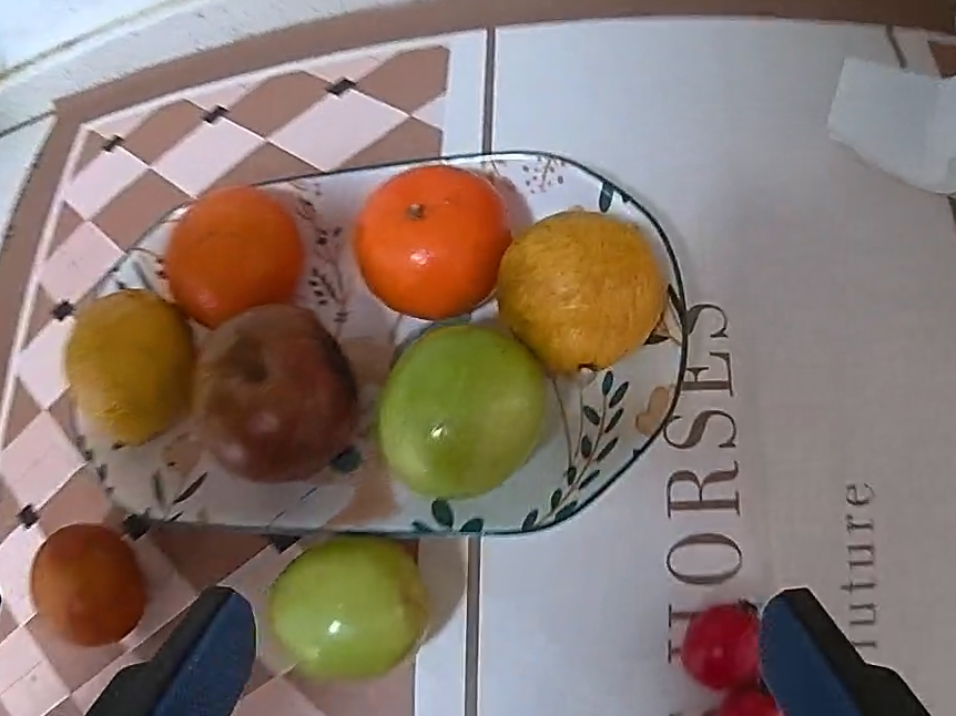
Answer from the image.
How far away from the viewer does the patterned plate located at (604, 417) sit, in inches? 10 inches, roughly.
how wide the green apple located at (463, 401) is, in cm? I'd estimate 5 centimetres.
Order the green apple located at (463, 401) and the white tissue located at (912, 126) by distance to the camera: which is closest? Pretty sure it's the green apple.
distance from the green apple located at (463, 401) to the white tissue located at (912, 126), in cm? roughly 25 centimetres
